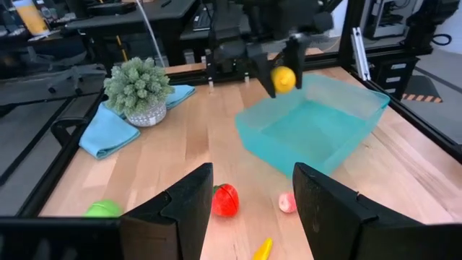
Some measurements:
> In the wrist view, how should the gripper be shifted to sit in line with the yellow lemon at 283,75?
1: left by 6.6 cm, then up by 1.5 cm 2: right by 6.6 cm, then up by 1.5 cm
2
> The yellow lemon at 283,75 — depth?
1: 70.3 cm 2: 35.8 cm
2
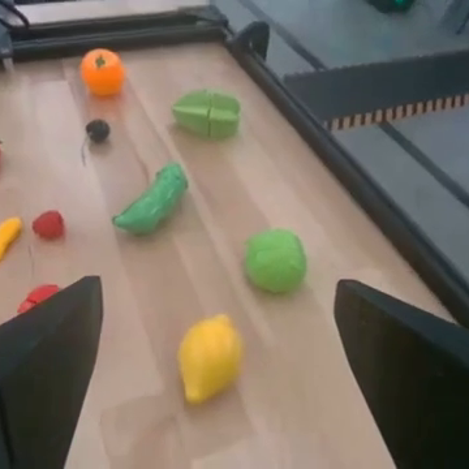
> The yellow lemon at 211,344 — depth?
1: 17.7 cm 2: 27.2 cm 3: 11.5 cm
2
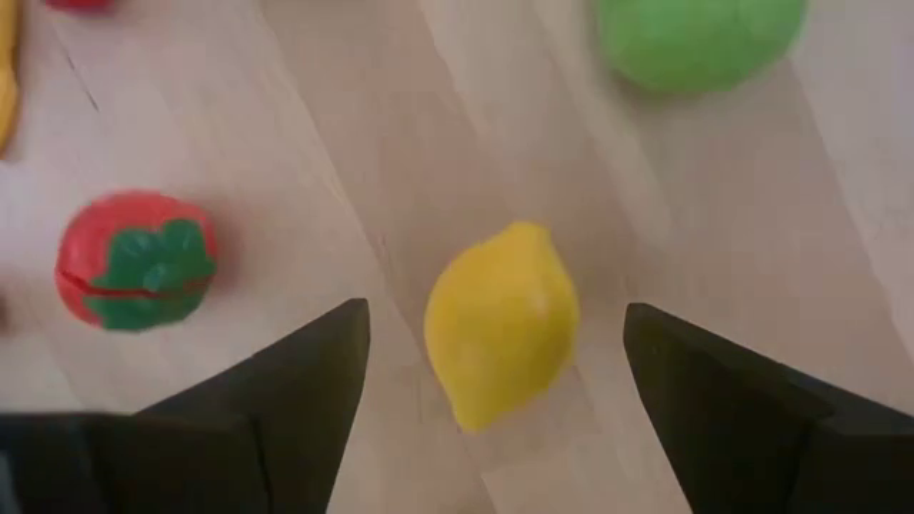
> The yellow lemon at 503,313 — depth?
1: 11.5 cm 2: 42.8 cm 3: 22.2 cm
1
